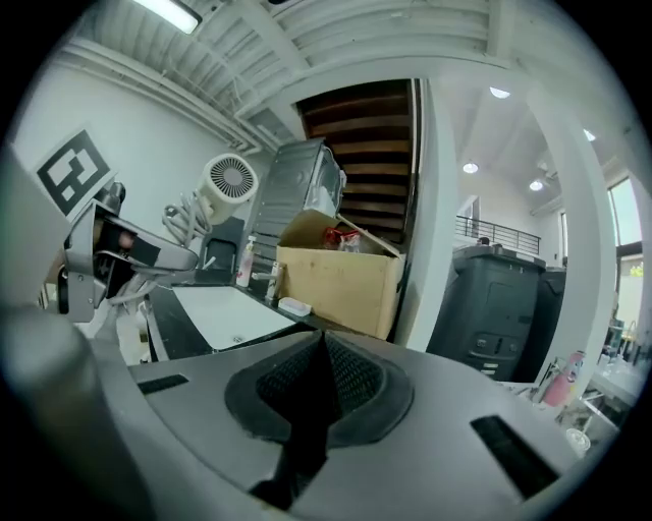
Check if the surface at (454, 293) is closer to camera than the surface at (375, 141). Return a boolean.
True
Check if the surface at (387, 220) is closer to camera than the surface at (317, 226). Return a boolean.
False
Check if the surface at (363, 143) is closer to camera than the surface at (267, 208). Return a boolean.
False
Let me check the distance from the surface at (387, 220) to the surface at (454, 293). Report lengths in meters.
1.6 m
